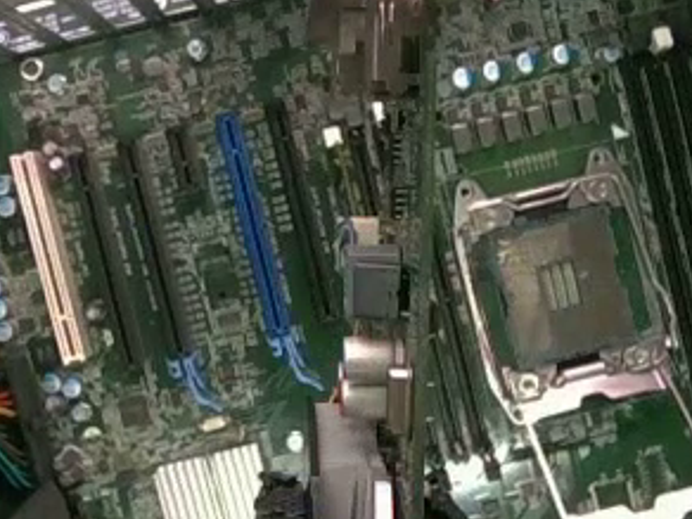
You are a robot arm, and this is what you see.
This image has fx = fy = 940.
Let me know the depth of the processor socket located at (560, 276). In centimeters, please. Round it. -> About 39cm.
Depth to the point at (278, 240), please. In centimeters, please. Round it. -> The point at (278, 240) sits about 38cm away.
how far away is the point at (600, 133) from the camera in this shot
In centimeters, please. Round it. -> It's about 38cm away.
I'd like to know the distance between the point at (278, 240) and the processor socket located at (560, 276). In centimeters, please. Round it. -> It comes to 12cm.
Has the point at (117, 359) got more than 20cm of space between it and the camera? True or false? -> true
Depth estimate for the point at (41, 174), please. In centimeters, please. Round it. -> Depth: 36cm.
